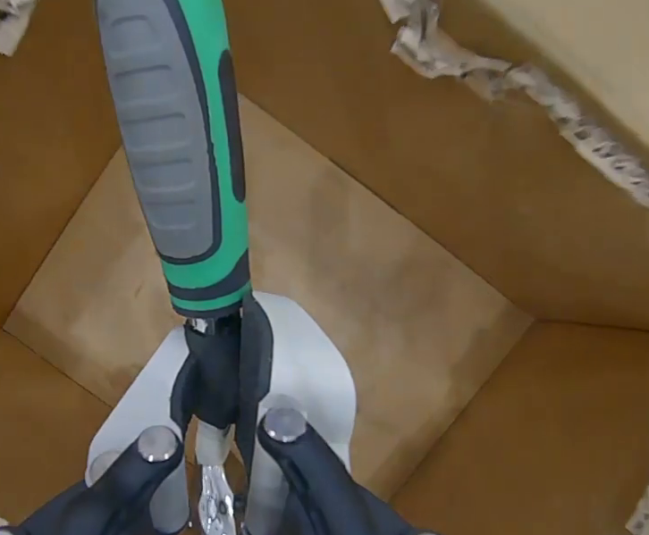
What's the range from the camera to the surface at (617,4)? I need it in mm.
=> ~158 mm
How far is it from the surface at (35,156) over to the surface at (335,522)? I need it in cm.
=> ~21.9 cm
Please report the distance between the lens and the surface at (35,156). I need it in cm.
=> ~19.7 cm
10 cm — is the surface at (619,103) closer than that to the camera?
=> no
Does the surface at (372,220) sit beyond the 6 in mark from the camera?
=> yes
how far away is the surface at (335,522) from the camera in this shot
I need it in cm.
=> ~7.0 cm
